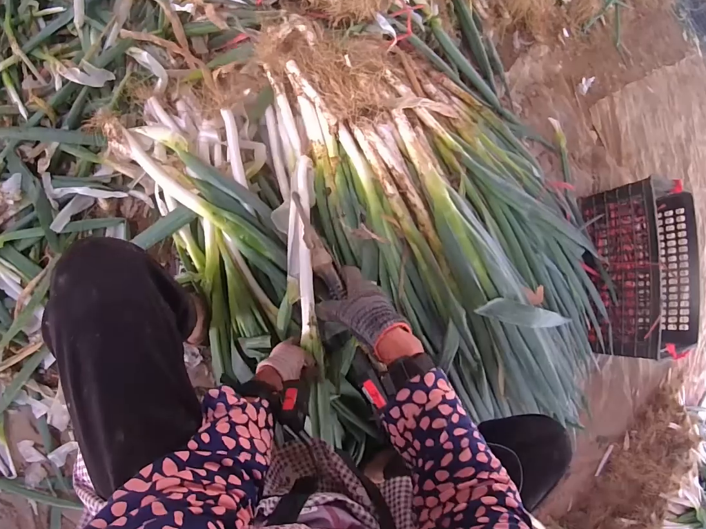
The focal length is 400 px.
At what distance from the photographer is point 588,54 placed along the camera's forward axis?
4.085 ft

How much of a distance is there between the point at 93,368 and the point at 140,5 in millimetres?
739

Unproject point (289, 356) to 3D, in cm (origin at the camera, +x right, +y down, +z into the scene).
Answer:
(-8.8, 13.0, 54.5)

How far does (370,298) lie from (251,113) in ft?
1.430

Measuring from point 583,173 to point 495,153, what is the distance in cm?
55.2

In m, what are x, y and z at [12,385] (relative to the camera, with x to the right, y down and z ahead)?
(-0.679, 0.268, 0.553)

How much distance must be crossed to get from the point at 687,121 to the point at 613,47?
2.851 feet

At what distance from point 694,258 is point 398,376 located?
1191mm

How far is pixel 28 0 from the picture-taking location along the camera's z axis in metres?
0.488

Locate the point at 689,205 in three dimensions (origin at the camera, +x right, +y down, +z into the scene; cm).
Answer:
(110.3, -15.9, 93.2)

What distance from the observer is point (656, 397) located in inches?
51.12

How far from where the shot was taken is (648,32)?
5.712 feet

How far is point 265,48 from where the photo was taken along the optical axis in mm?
602

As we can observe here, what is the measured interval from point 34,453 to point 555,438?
97.0 cm

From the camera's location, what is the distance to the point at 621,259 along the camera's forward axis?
1138mm

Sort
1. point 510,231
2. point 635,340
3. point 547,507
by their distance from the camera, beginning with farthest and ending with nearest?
point 547,507
point 635,340
point 510,231

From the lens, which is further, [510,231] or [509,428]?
[510,231]

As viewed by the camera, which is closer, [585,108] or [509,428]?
[509,428]

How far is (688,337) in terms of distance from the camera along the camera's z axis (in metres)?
0.949

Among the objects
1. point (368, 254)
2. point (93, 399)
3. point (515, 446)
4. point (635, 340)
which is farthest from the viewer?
point (635, 340)

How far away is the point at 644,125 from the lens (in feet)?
4.459

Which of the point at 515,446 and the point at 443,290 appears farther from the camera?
the point at 443,290

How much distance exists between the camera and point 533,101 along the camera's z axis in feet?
3.522
